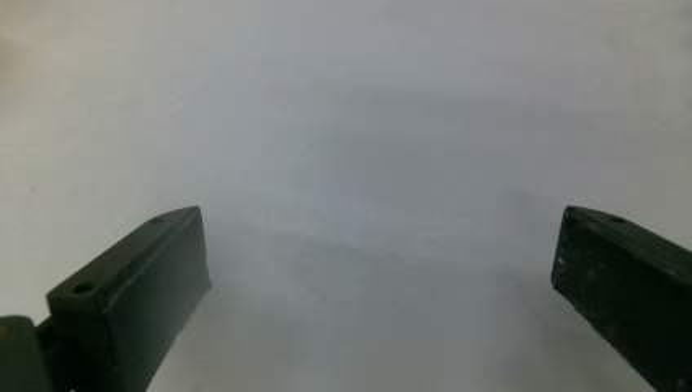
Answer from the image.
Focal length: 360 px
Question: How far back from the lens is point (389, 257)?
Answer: 12.3 cm

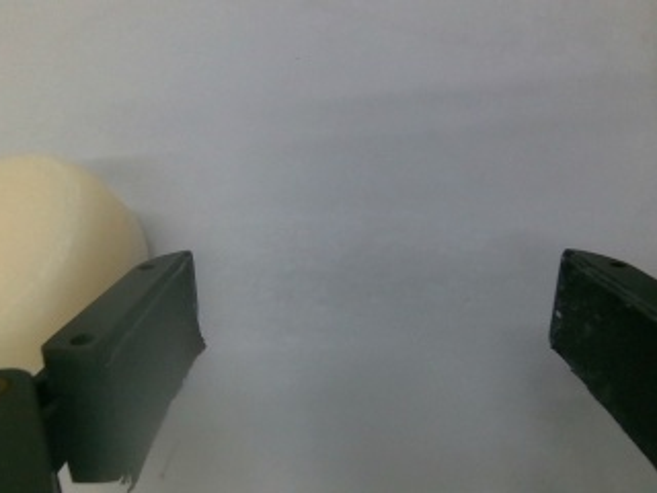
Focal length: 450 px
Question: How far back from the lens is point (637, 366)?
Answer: 7.5 cm

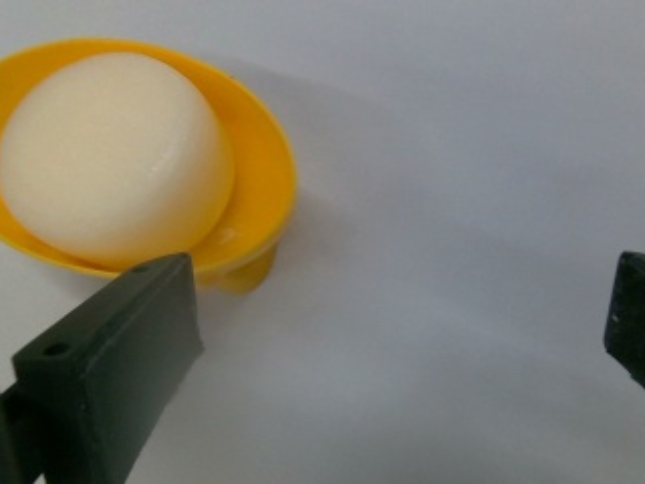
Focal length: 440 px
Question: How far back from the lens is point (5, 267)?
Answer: 20.6 cm

